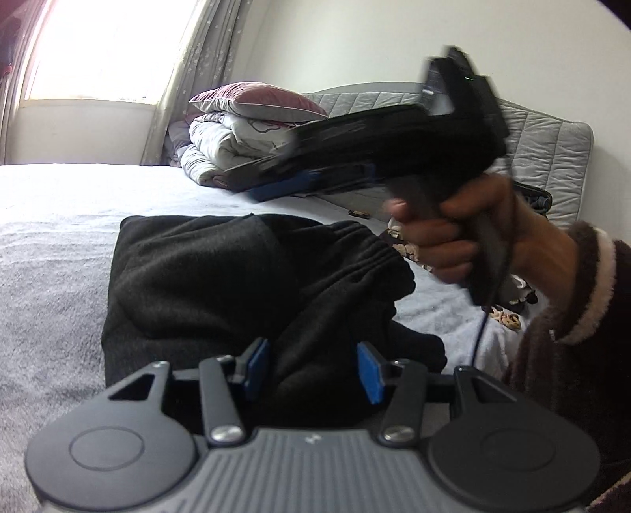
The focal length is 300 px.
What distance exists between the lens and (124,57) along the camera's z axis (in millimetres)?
1623

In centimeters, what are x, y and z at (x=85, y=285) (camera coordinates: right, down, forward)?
(-22.6, 0.8, 22.8)

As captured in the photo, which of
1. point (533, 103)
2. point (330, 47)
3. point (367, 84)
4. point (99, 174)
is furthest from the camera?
point (330, 47)

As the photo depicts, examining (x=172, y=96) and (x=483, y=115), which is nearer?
(x=483, y=115)

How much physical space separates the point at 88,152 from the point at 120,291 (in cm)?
260.4

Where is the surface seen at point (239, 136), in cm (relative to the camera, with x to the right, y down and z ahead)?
(-26.2, -50.1, 94.1)

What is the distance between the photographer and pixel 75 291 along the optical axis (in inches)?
8.44

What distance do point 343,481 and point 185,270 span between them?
143 millimetres

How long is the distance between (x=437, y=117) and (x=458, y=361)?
9.55 inches

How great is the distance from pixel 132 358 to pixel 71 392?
6.0 centimetres

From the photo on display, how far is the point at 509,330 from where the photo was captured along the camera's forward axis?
0.370 metres

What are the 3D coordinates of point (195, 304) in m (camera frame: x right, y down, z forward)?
(-0.065, 0.015, 0.153)

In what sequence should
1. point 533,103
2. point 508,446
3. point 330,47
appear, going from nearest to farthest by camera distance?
point 508,446 < point 533,103 < point 330,47

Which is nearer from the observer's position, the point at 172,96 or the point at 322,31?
the point at 322,31

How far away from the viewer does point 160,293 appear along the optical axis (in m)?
0.151

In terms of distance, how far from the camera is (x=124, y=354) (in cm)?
12.9

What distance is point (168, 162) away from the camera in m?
2.118

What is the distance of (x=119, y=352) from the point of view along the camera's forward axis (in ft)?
0.427

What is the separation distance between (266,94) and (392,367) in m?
1.095

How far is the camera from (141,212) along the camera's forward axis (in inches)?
20.08

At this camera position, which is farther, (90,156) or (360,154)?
(90,156)

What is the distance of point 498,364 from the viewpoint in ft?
0.952

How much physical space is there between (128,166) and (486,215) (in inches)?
61.81
